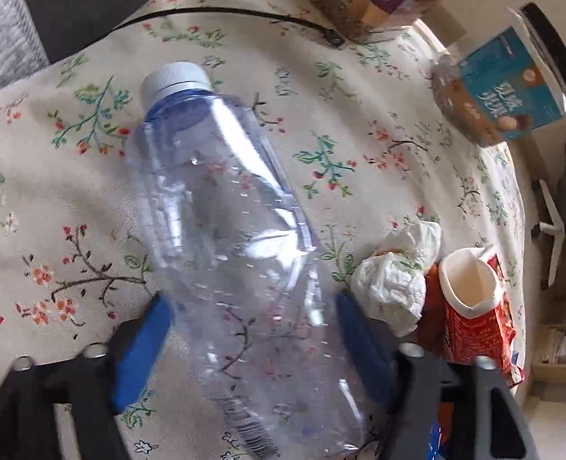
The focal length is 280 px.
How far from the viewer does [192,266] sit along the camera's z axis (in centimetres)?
9.0

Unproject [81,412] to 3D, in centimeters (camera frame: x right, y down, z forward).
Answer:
(-5.0, 4.8, 4.5)

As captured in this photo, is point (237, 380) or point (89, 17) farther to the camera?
point (89, 17)

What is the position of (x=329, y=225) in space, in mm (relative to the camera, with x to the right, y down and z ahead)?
(25, -2, 150)

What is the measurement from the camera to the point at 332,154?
0.518 feet

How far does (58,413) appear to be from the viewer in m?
0.079

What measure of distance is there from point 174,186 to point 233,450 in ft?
0.441

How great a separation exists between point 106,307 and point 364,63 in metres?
0.232

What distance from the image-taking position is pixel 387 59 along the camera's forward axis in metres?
0.196

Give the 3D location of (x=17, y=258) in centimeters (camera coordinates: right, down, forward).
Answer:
(-12.2, 1.4, 8.4)

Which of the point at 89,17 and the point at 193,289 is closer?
the point at 193,289

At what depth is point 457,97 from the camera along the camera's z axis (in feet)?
0.648

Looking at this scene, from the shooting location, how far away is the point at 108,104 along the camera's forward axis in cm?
10.9

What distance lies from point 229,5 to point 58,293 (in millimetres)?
208

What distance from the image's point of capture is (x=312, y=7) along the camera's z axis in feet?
0.577

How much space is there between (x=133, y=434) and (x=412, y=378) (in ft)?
0.415

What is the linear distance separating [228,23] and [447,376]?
21.5 cm

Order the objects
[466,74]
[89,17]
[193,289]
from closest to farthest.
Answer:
[193,289] < [89,17] < [466,74]

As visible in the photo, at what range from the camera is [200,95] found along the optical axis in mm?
87

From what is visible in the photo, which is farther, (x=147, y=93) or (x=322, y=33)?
(x=322, y=33)

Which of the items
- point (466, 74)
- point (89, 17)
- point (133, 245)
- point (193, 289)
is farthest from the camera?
point (466, 74)

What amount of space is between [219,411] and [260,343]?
0.058 meters

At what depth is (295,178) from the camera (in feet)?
0.480
